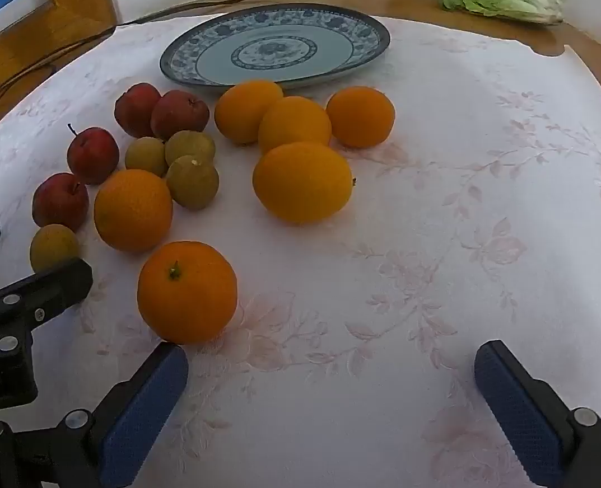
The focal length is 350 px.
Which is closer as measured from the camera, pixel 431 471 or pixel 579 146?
pixel 431 471

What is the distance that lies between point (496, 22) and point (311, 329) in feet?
1.451

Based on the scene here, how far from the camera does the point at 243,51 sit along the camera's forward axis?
245mm

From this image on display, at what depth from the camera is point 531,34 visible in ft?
1.008

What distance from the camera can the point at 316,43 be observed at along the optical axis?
0.803 ft

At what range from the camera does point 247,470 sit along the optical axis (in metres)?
0.093

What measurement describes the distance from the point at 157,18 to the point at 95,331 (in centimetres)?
44.9

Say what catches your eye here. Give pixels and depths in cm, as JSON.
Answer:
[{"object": "blue patterned plate", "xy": [177, 64], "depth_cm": 22.8}]

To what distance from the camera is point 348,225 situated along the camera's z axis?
145 mm

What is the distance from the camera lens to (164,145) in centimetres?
16.4

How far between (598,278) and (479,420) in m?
0.091

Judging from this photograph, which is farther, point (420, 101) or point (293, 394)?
point (420, 101)

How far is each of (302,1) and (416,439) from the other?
0.454 metres

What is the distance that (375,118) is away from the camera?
0.152 metres

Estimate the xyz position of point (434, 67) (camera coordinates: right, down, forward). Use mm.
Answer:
(99, -135, 225)

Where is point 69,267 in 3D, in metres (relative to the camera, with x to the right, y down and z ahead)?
(-0.095, 0.009, 0.119)

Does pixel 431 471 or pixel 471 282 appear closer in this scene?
pixel 431 471

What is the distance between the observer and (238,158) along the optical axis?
0.568 feet
